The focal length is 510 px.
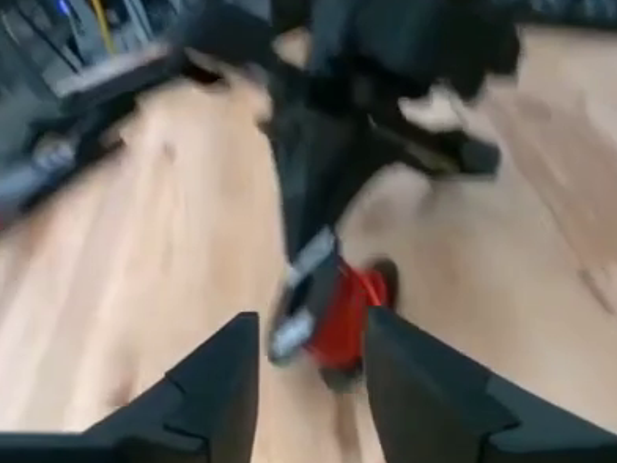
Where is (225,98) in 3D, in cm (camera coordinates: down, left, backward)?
(-14.1, 8.8, -53.8)

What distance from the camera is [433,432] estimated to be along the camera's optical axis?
72mm

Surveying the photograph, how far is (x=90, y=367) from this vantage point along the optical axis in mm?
322

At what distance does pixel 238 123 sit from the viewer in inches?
19.19

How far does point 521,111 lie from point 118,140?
39.6 centimetres

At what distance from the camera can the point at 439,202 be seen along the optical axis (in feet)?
1.05

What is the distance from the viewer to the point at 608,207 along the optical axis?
0.905ft

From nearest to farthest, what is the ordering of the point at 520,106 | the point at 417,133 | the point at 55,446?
1. the point at 55,446
2. the point at 417,133
3. the point at 520,106

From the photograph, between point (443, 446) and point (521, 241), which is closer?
point (443, 446)

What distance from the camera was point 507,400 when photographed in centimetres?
6.6

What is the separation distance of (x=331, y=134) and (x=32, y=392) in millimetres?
259

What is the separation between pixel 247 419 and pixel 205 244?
308 mm

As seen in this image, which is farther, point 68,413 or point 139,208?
point 139,208

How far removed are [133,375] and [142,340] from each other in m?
0.03

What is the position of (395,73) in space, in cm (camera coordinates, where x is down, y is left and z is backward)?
(-7.0, -3.8, -23.1)

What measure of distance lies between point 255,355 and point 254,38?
0.17 meters

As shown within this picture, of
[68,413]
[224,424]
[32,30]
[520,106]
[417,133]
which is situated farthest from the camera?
[32,30]

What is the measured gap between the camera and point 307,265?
25.0cm

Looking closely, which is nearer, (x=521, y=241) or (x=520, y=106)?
(x=521, y=241)

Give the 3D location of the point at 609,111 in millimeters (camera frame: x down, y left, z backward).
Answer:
(-74, -183, -325)

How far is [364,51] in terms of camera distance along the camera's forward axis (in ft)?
0.78

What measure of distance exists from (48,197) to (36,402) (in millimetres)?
274

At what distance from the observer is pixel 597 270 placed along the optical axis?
0.829 feet
